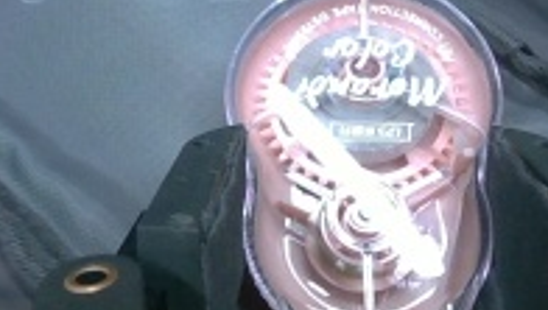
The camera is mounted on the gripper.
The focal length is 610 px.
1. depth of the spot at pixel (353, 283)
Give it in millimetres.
85 millimetres
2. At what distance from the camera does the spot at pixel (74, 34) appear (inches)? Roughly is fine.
5 inches
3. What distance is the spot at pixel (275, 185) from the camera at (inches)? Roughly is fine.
4 inches
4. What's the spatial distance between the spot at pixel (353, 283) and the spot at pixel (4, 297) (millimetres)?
60 millimetres
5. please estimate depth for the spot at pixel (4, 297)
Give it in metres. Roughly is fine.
0.10 metres
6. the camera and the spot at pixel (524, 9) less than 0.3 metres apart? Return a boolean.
true
